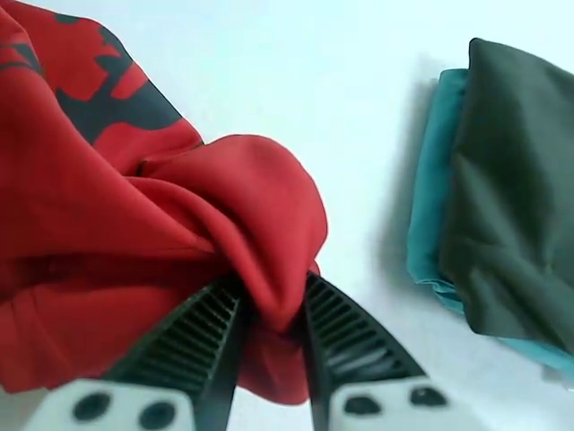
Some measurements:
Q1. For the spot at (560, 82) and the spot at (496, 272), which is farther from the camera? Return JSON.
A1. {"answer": "spot at (560, 82)"}

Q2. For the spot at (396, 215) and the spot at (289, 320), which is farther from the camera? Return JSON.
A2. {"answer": "spot at (396, 215)"}

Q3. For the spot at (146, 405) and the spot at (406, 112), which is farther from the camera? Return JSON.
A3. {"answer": "spot at (406, 112)"}

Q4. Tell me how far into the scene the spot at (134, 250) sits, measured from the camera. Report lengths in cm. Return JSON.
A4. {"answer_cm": 12}

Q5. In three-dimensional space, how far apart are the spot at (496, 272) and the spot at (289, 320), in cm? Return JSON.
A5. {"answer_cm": 9}

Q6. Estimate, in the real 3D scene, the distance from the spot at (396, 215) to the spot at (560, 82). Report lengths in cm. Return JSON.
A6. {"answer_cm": 11}

